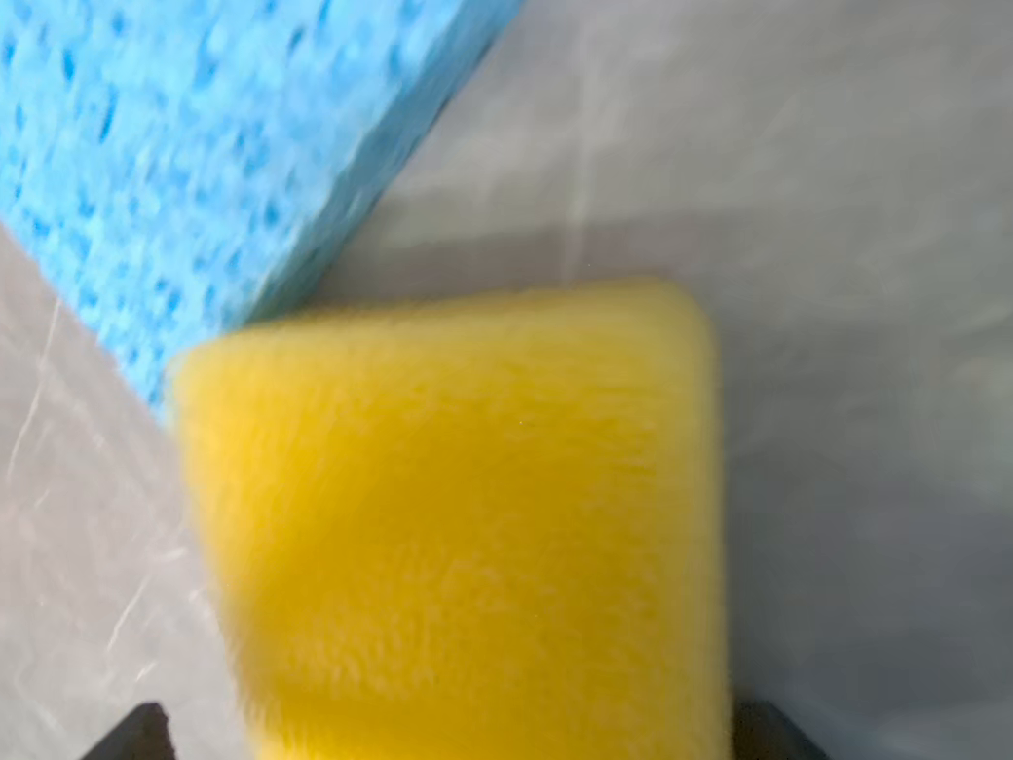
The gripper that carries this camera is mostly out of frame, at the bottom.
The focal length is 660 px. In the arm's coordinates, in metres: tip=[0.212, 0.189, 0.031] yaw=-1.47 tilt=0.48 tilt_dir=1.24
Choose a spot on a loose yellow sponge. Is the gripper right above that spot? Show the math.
Loose yellow sponge: at (468, 586)
Where the gripper would land: (442, 736)
Gap right in the picture ≈ 0.007 m
Gap up in the picture ≈ 0.028 m
Picture right, in the arm's axes = (cos(yaw), sin(yaw)) = (cos(-1.47), sin(-1.47)) = (0.101, -0.995)
Picture up, in the arm's axes = (-sin(yaw), cos(yaw)) = (0.995, 0.101)
Move = gap right × picture right + gap up × picture up = 0.007 × (0.101, -0.995) + 0.028 × (0.995, 0.101) = (0.029, -0.004) m
New position = tip + move = (0.212, 0.189) + (0.029, -0.004) = (0.241, 0.185) m
Distance to move = √(0.029² + (-0.004)²) = 0.029 m
Lined up (within 0.02 m)? 0.029 ≥ 0.02, so no
